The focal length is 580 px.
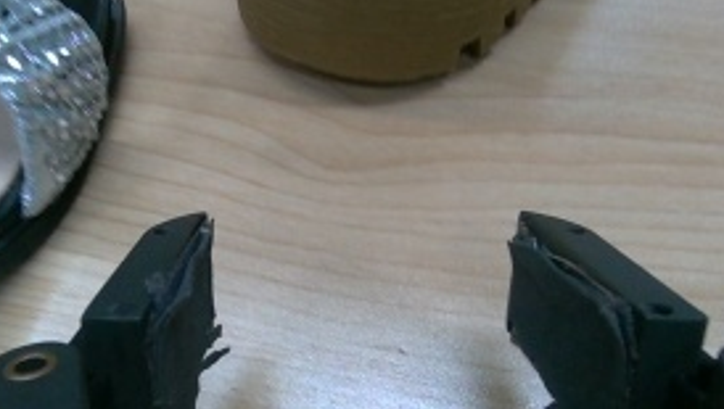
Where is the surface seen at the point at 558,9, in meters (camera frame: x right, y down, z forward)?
(0.061, -0.061, 0.187)

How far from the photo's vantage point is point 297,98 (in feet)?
0.544

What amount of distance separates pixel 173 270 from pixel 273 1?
102 millimetres

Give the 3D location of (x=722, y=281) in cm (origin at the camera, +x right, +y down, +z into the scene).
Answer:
(7.7, 1.7, 13.0)

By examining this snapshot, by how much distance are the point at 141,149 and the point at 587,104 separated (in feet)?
0.403

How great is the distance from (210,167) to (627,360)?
0.369ft

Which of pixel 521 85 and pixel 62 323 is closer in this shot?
pixel 62 323

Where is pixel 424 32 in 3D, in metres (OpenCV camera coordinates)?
(0.016, -0.044, 0.151)

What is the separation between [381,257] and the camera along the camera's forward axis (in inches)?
5.26

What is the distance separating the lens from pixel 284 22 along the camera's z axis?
15.7 centimetres

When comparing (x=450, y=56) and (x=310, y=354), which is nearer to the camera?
(x=310, y=354)

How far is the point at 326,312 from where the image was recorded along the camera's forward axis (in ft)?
0.411

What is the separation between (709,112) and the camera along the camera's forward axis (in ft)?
0.525

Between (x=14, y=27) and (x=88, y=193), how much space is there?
0.147ft

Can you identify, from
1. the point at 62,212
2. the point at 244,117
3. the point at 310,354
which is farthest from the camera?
the point at 244,117

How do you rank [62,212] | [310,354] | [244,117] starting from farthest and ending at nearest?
[244,117] → [62,212] → [310,354]

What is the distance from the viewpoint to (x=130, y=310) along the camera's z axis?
65 mm

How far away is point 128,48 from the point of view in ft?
0.594

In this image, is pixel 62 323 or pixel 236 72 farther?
pixel 236 72

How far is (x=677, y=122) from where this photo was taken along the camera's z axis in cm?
15.8

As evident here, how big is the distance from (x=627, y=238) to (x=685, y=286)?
0.050 feet

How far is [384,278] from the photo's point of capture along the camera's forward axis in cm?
13.1

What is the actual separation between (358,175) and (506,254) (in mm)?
41
